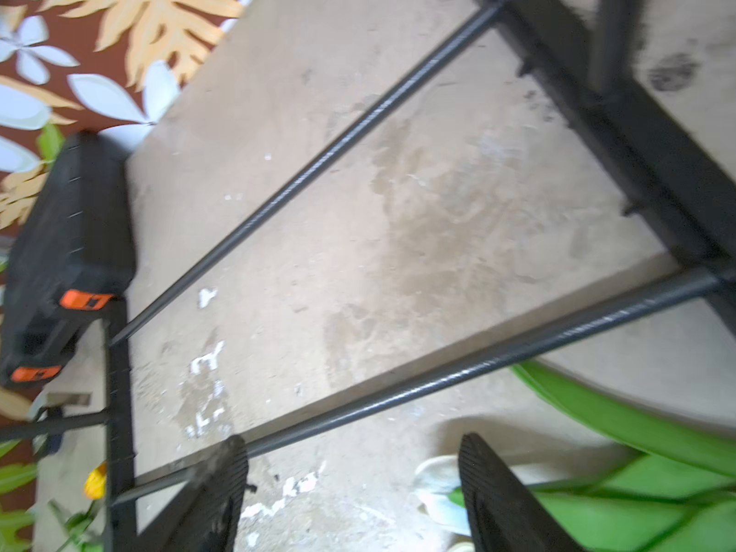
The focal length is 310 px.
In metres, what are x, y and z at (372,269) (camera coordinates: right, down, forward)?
(0.003, -0.005, 0.240)

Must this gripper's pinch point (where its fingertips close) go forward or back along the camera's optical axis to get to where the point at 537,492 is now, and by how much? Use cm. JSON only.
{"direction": "forward", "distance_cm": 5.3}

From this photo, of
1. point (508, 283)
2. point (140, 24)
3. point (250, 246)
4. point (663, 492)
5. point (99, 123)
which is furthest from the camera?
point (99, 123)

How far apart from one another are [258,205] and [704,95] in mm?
324

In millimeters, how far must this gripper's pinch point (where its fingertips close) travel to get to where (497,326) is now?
130

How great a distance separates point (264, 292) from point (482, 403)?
0.687ft

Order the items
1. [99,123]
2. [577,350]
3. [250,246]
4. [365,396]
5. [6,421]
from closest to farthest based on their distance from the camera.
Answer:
[577,350] < [365,396] < [250,246] < [99,123] < [6,421]

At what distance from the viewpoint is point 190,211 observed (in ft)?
1.281

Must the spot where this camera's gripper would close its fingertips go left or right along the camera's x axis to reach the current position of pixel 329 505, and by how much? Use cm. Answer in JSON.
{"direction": "left", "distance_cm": 2.5}

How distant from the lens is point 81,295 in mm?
410

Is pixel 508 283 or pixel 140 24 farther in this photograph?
pixel 140 24

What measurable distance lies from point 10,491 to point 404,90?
90.9 centimetres

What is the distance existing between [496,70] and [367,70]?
11.2 cm

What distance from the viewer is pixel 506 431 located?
0.182 m

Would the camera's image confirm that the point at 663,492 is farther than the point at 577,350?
No

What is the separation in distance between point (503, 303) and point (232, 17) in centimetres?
51.8

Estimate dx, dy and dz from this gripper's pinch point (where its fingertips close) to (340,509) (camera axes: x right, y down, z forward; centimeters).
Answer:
(-1.6, 10.9, 13.1)

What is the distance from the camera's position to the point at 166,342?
376 millimetres

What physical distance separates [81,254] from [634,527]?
1.854 ft

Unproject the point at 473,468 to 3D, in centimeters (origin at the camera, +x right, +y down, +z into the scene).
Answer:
(2.9, 4.9, 8.7)

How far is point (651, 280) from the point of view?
0.529 feet

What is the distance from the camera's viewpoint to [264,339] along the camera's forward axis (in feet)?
0.947

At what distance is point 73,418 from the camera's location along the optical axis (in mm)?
346

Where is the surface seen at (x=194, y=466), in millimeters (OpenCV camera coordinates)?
(-168, 171, 290)

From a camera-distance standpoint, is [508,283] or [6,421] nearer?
[508,283]

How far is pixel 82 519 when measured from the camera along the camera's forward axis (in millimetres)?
402

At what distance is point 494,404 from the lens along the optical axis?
0.614 ft
